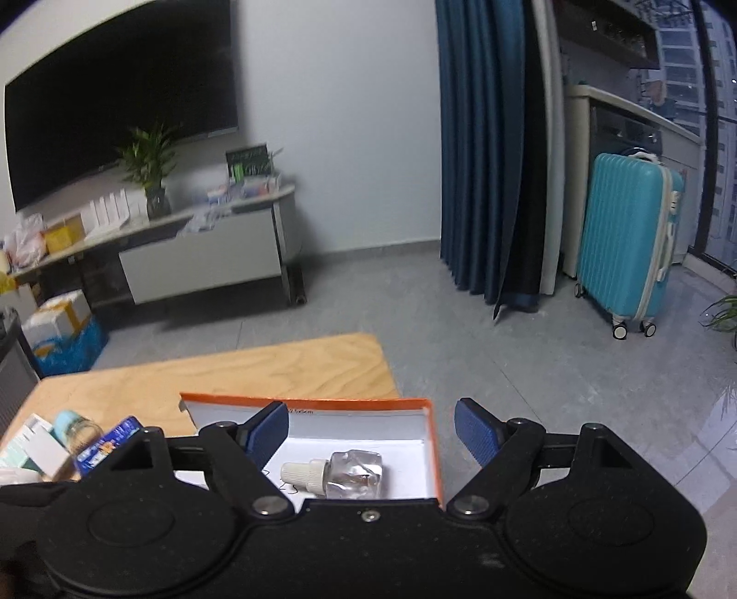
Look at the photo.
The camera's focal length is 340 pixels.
Q1. Is it the turquoise suitcase at 626,240 or the bottle at 341,472 that's closer to the camera? Reply in plain English.
A1. Of the two, the turquoise suitcase at 626,240 and the bottle at 341,472, the one nearest the camera is the bottle.

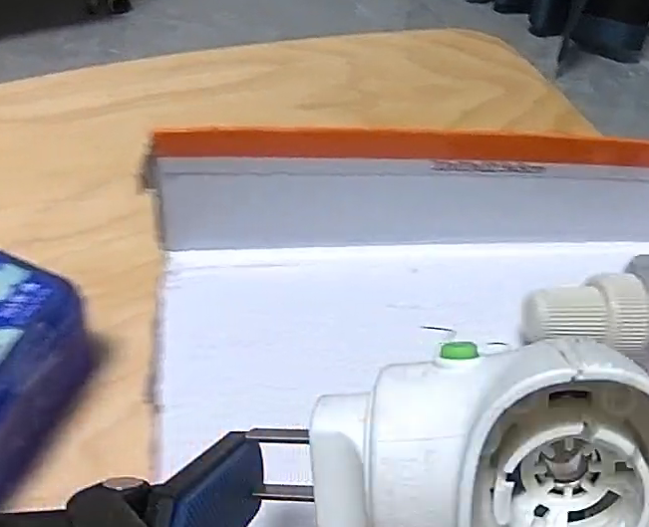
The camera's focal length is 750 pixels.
Q2. Is it pixel 337,9 or the white ribbed cap at 591,314 that's closer to the camera? Reply in plain English.
A2. Of the two, pixel 337,9 and the white ribbed cap at 591,314, the one nearest the camera is the white ribbed cap at 591,314.

